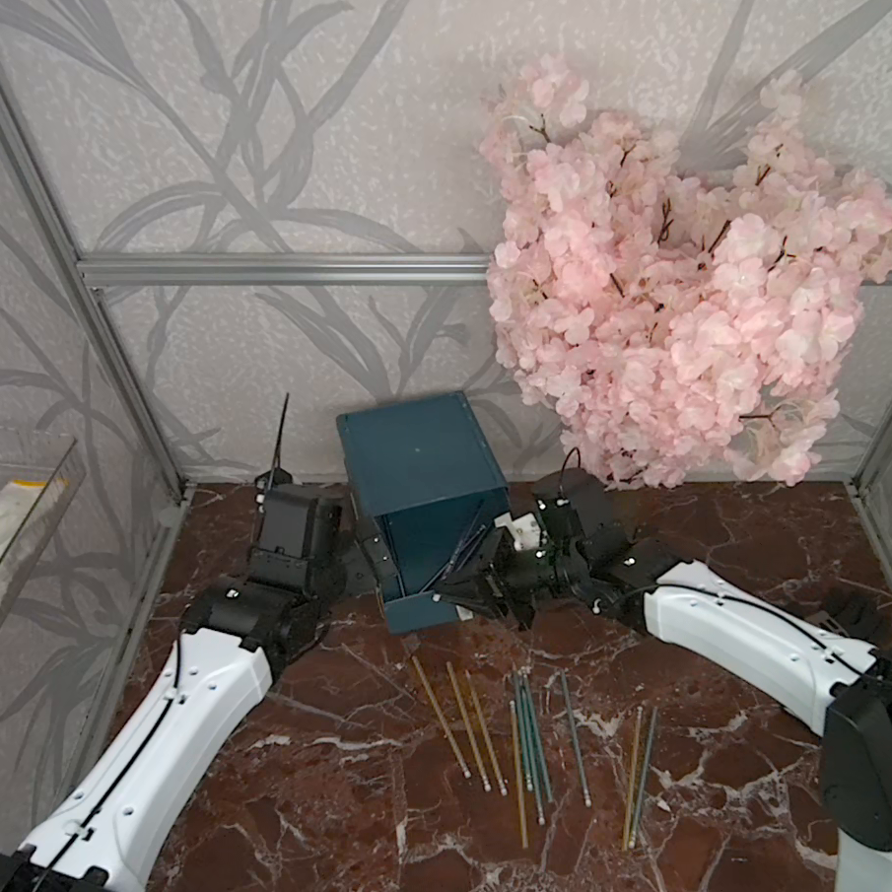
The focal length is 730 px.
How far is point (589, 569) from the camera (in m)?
0.68
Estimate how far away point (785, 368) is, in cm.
67.1
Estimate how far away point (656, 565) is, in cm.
64.5
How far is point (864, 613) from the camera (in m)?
1.05
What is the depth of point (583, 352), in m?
0.73
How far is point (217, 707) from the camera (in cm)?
49.6
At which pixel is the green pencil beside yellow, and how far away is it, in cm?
(635, 829), 86.0 cm
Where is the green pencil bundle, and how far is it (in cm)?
(531, 731), 93.7 cm
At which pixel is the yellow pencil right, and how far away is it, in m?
(640, 712), 0.960 m
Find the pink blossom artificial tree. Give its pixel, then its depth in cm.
(670, 330), 63.5 cm
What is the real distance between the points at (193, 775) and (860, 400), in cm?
110.5
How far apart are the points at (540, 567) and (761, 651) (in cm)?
24.4
